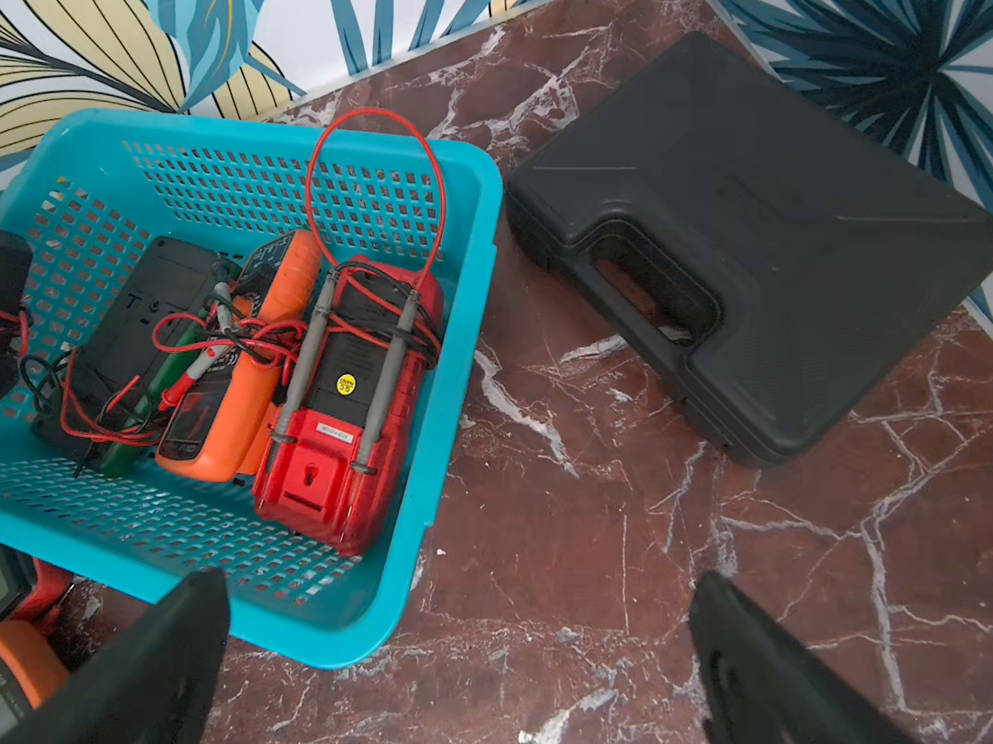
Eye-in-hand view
### Suppose the image is mirrored across its horizontal midline. Is the orange multimeter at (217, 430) then left or right of centre?
[a] left [b] right
[a] left

### If someone wants to set a spoon beside the orange multimeter on the side opposite the gripper, which side, right or left, in the camera's view should they use?
[a] right [b] left
[b] left

### Sweeping your eyes across from the left edge, would the basket at (126, 179) be seen before or after the midpoint?
[a] before [b] after
[a] before

